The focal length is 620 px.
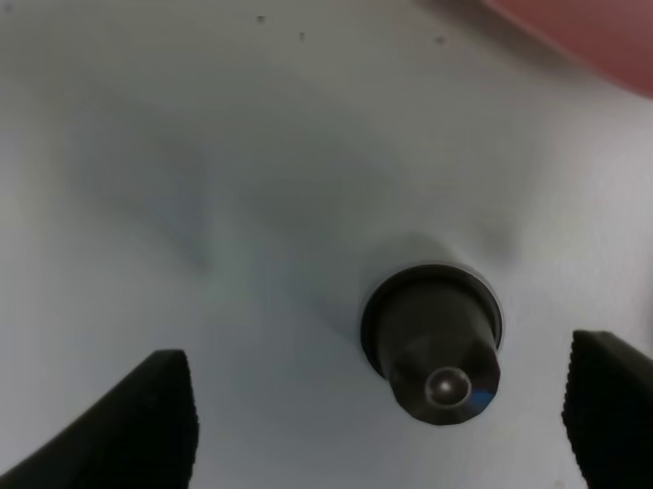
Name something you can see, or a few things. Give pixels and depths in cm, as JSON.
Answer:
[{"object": "capsule", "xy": [434, 341], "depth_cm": 12.4}]

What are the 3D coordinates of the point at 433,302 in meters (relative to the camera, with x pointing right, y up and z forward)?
(0.023, -0.013, 0.138)

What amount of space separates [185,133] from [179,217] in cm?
2.0

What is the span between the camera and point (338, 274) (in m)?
0.15

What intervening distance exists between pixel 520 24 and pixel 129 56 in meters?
0.09

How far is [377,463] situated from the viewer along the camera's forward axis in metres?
0.17

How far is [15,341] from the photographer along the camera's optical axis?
6.02 inches

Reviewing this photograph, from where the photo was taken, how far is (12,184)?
0.14m

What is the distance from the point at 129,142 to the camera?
14.1 centimetres

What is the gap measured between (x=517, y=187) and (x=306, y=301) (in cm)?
5.7

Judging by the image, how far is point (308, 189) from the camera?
0.476 ft

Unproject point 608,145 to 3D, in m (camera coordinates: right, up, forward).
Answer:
(0.064, 0.023, 0.145)

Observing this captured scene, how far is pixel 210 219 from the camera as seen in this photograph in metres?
0.15

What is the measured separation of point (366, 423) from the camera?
0.16 metres
